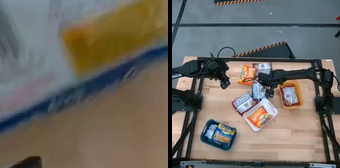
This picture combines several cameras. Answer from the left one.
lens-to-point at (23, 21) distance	0.10 m
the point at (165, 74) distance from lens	0.14 m
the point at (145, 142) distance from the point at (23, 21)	0.07 m
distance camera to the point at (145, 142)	0.14 m
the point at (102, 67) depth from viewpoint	0.10 m
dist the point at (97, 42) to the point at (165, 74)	0.05 m
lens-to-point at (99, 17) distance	0.10 m
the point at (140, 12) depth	0.10 m
